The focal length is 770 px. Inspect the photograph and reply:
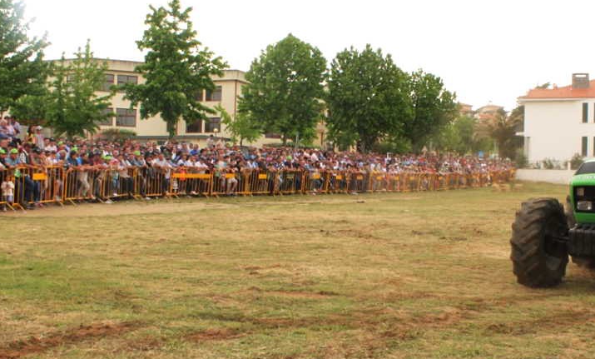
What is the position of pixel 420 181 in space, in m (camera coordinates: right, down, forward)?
(6.65, 0.13, 41.49)

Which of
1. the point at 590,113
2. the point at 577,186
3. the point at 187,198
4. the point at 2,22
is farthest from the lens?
the point at 590,113

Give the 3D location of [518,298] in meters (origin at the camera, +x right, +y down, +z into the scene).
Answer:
(2.38, 1.28, 8.15)

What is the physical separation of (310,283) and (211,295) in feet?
4.35

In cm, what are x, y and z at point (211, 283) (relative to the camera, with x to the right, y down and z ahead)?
(-97, 119, 885)

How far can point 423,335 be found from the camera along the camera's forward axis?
250 inches

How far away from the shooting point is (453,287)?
889 centimetres

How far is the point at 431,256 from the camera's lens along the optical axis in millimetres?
11678

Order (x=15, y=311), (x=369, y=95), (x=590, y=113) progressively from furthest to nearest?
(x=590, y=113)
(x=369, y=95)
(x=15, y=311)

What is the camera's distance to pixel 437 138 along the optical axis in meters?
68.3

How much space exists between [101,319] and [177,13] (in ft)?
142

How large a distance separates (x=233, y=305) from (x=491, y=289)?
310 cm

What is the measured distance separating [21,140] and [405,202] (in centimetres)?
1233

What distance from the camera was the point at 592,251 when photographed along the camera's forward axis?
8.14m

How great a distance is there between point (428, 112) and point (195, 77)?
23.7m

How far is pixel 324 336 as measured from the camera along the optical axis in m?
6.28

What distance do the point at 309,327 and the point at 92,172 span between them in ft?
55.5

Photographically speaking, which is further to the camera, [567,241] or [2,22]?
[2,22]

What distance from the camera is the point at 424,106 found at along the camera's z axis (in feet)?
212

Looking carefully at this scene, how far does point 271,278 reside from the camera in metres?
9.26

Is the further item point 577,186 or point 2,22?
point 2,22

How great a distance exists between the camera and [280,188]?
30.6 m

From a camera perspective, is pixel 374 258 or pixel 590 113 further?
pixel 590 113
